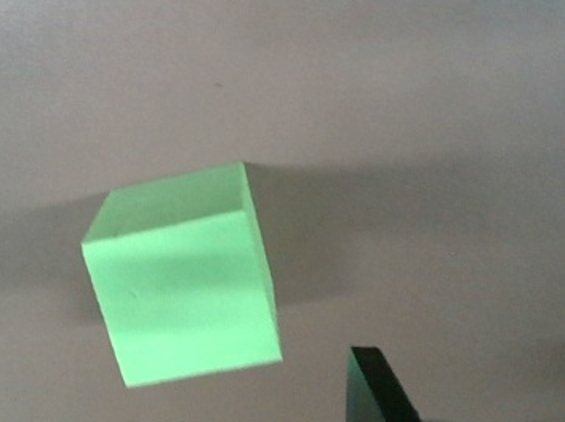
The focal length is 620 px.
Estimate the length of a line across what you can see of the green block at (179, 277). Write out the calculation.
True size ≈ 7.9 cm
Endpoints: (158, 181), (201, 373)
Size in the image = √((201 − 158)² + (373 − 181)²) = 197 px
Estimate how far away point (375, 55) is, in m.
0.258
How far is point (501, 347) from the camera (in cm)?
28.9
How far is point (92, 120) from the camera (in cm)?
27.1
